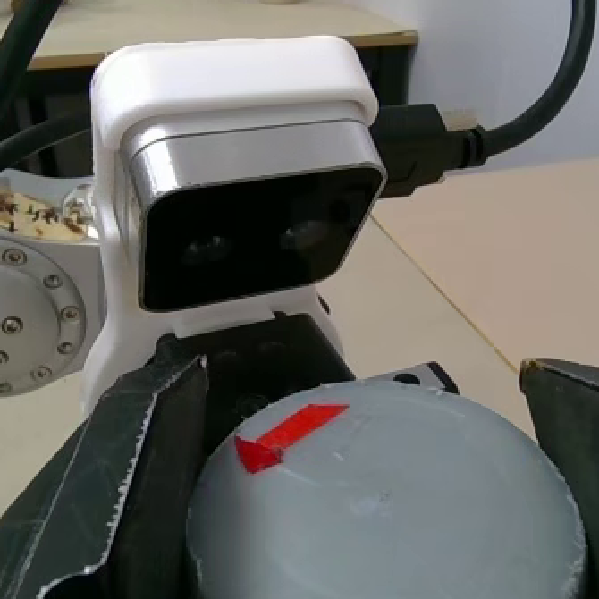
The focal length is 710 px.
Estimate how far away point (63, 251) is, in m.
0.192
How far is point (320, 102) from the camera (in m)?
0.118
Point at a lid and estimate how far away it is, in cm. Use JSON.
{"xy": [385, 542], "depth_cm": 7.7}
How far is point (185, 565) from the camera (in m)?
0.080
